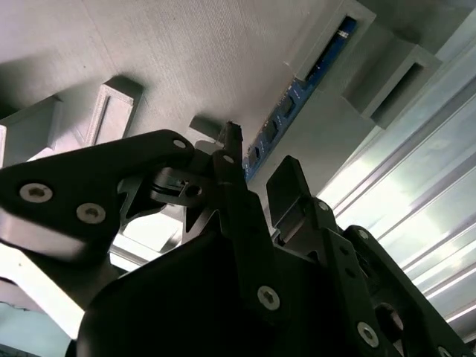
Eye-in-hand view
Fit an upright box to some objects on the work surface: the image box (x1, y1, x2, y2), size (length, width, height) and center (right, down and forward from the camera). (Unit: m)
- gray plastic slot holder: [344, 36, 441, 129], [0.034, 0.017, 0.025], [0.070, -0.046, 0.137] m

